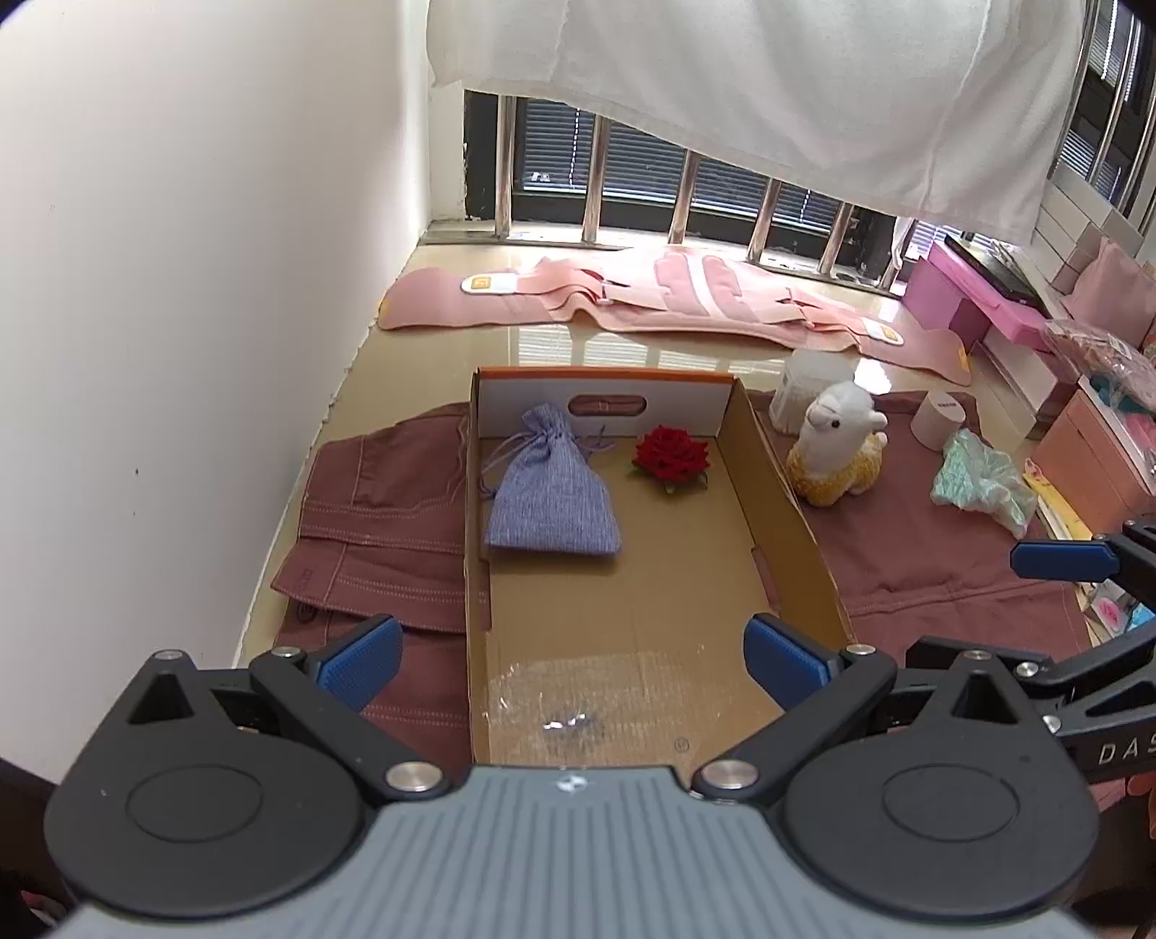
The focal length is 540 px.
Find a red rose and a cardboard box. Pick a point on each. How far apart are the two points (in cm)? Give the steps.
Red rose: pixel (668, 454), depth ≈ 43.3 cm
Cardboard box: pixel (596, 660), depth ≈ 34.2 cm
Offset across the image ≈ 15.3 cm
Depth offset = 43.3 − 34.2 = 9.1 cm
Straight-line distance = √(offset across the image² + depth offset²) = √(15.3² + 9.1²) = 17.8 cm
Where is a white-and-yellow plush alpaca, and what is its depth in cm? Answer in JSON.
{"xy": [837, 458], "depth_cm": 40.6}
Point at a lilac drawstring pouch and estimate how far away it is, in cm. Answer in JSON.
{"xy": [551, 503], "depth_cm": 37.9}
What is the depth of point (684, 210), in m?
0.719
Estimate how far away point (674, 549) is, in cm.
40.8
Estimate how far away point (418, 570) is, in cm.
36.9
